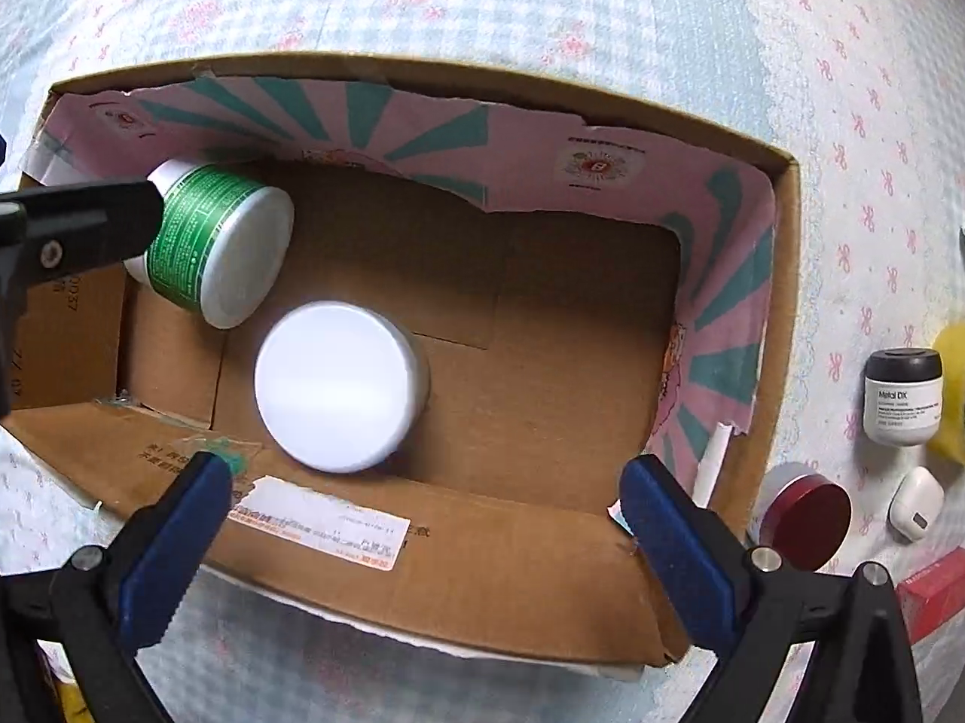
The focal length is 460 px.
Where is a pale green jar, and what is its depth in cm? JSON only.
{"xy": [341, 386], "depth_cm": 18.3}
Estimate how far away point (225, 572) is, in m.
0.129
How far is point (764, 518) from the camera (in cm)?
17.3
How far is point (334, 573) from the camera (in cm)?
13.8
